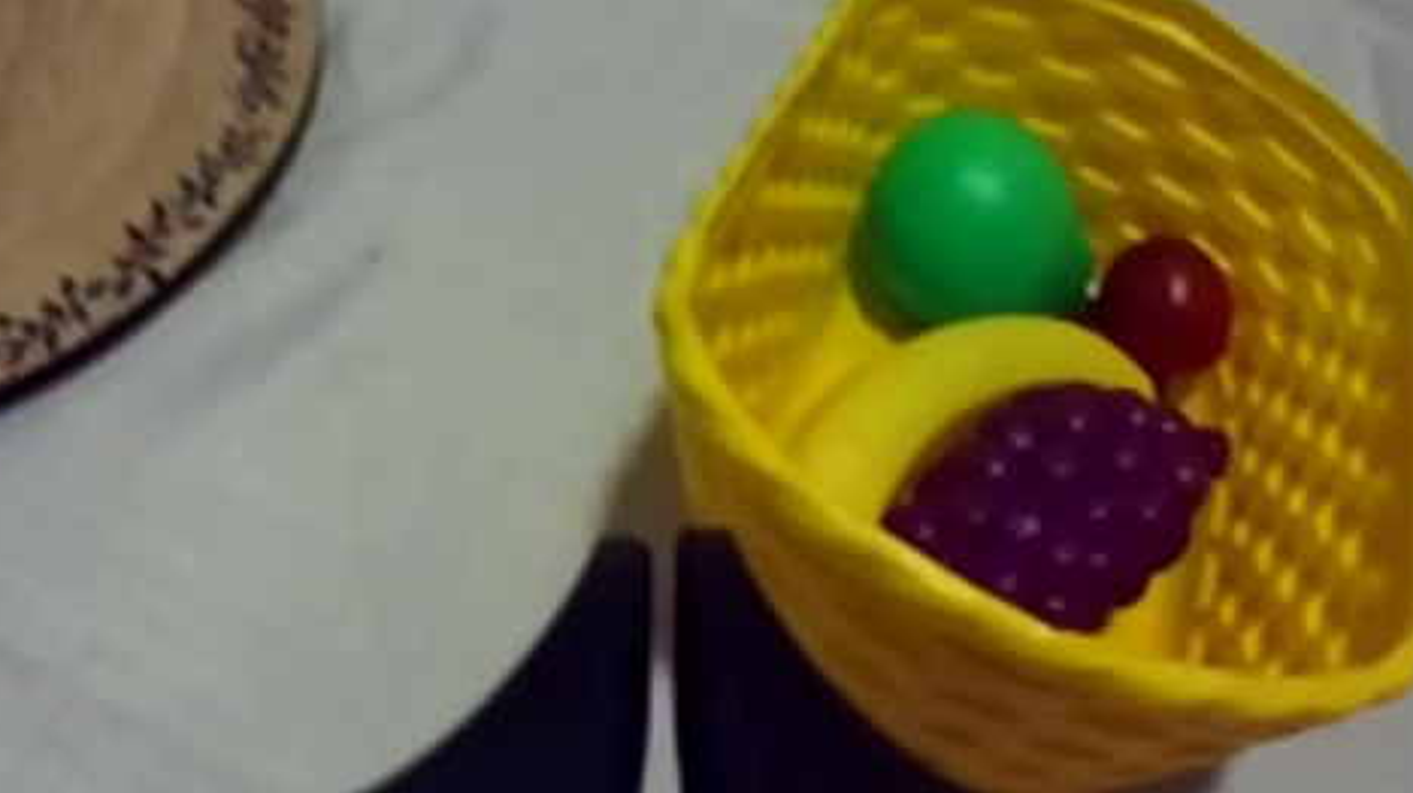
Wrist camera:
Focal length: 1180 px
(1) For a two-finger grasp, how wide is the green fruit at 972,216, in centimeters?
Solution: 6.6 cm.
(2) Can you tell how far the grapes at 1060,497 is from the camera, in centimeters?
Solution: 27.8 cm.
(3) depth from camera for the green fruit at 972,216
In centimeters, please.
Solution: 33.0 cm.
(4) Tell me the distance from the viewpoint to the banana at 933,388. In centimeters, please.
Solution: 31.5 cm.
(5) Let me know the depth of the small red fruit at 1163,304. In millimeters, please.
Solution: 342 mm.
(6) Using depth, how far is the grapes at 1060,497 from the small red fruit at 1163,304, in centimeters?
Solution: 9.6 cm.
